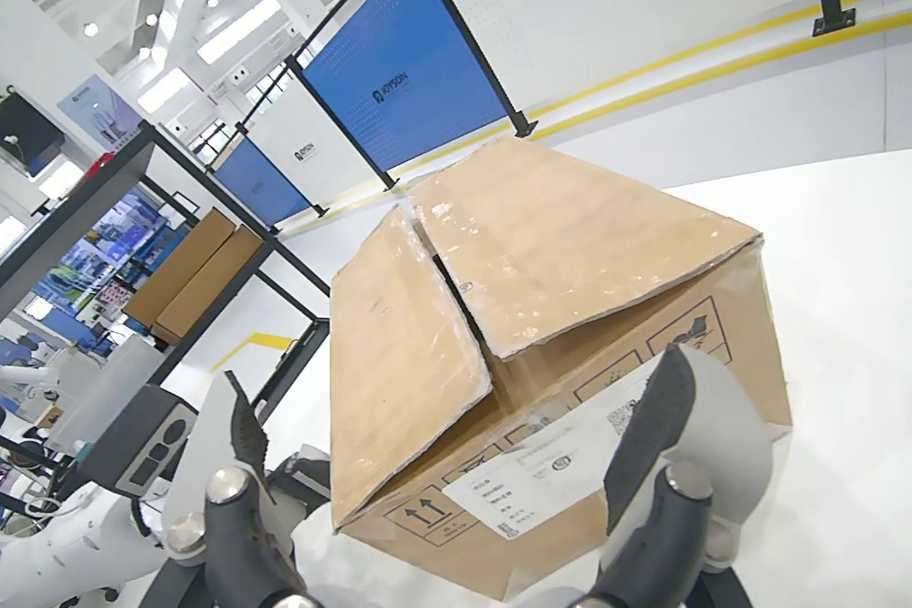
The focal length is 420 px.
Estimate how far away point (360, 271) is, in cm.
35.8
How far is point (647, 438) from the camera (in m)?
0.09
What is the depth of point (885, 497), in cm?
21.9
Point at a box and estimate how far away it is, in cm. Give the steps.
Position in the image: (528, 299)
Edges: (331, 473), (738, 223)
Size in the image = √((738 - 331)² + (473 - 223)²) = 478 px
Real size ≈ 23.8 cm
Distance = focal length · real size / size in the image = 420 · 23.8 / 478 = 20.9 cm
